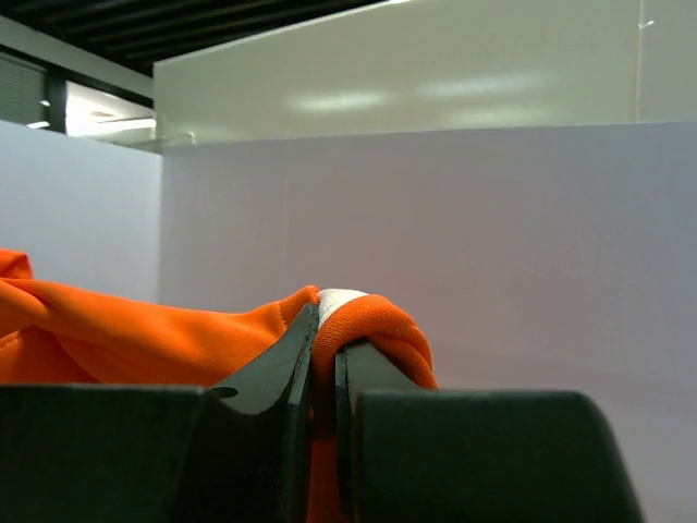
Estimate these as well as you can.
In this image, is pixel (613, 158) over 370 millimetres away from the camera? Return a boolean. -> true
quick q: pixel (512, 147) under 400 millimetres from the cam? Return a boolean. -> false
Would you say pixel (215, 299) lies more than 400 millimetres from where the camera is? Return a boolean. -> true
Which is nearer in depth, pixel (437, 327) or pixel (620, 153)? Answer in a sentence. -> I'd say pixel (620, 153).
